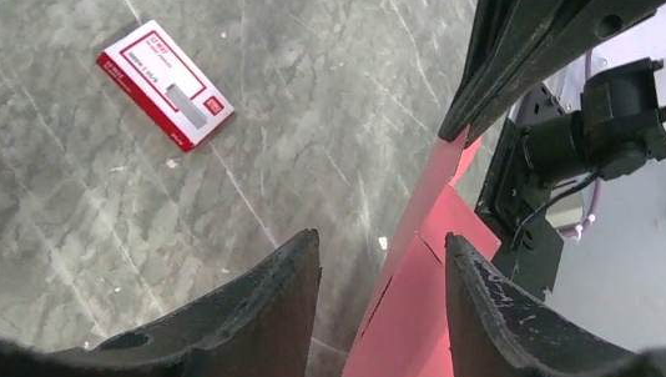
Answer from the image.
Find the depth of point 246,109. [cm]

roughly 36.1 centimetres

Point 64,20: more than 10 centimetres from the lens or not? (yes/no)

yes

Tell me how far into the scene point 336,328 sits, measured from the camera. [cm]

roughly 35.9 centimetres

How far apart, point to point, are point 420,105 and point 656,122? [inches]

roughly 7.7 inches

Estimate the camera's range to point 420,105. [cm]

roughly 46.5 centimetres

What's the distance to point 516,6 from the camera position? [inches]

roughly 7.5 inches

